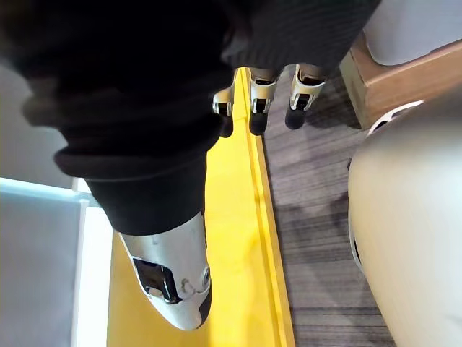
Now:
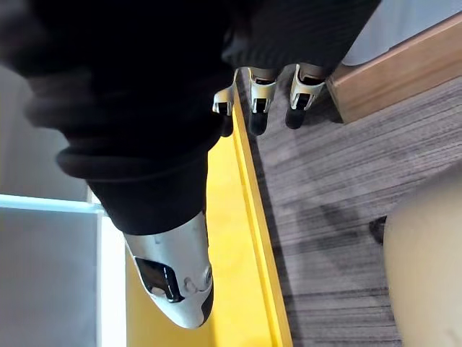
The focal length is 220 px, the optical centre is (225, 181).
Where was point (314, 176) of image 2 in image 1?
[325, 182]
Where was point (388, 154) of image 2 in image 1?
hidden
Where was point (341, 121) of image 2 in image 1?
[359, 126]
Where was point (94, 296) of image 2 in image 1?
[72, 293]
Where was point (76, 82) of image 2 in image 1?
on the gripper
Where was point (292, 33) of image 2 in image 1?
on the gripper
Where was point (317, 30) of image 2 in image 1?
on the gripper
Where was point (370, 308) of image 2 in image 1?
[378, 327]
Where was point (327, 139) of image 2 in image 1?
[342, 144]
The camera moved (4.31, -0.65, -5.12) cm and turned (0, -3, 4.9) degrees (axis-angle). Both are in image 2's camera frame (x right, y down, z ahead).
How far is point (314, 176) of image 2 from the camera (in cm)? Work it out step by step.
Same point in image 1: (325, 182)
Lens distortion: small
Without the rotation = (325, 182) rotated by (0, 3, -4.9) degrees = (339, 173)
Parallax in x = 339 - 314 = 25 px
Pixels from centre = 339 - 225 = 114 px
Depth = (focal length × move right - pixels from centre × move ahead) / parallax = (220 × 4.31 - 114 × (-5.12)) / 25 = (948.2 - (-583.68)) / 25 = 1531.88 / 25 = 61.3 cm
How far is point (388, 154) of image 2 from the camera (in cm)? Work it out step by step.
Same point in image 1: hidden, so can't triangulate
Depth ≈ 52.9 cm
